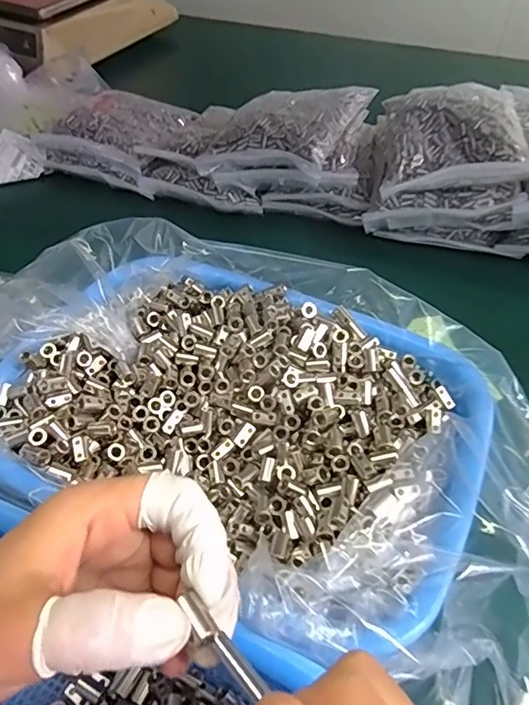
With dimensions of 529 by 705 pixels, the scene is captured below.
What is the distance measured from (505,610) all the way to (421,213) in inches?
14.57

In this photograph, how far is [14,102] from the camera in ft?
2.248

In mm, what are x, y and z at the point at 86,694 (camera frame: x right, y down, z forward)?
(-88, 168, 260)

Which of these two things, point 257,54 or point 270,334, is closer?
point 270,334

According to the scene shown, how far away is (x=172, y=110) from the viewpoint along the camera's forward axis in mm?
693

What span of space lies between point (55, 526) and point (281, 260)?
9.54 inches

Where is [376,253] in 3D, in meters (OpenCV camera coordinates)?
(0.123, -0.109, 0.583)

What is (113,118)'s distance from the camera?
0.640m

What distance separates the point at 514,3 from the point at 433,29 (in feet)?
1.133

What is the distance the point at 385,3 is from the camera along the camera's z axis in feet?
7.446

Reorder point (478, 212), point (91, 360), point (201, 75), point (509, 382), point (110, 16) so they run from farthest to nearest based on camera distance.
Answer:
1. point (201, 75)
2. point (110, 16)
3. point (478, 212)
4. point (91, 360)
5. point (509, 382)

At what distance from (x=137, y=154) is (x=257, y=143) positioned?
0.155m

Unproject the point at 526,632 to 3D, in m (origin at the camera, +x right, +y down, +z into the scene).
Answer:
(0.130, 0.139, 0.262)

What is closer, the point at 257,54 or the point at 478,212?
the point at 478,212

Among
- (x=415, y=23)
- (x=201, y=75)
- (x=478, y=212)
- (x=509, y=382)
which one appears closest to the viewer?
(x=509, y=382)

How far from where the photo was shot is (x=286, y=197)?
574mm

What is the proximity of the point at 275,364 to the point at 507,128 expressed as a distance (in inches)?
14.65

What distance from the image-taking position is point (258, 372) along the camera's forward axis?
1.082 ft

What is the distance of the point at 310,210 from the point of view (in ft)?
1.900

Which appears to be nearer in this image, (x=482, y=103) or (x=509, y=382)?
(x=509, y=382)

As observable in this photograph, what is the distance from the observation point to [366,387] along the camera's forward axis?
323mm

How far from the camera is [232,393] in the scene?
32.7 cm

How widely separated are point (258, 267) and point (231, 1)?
224.1cm
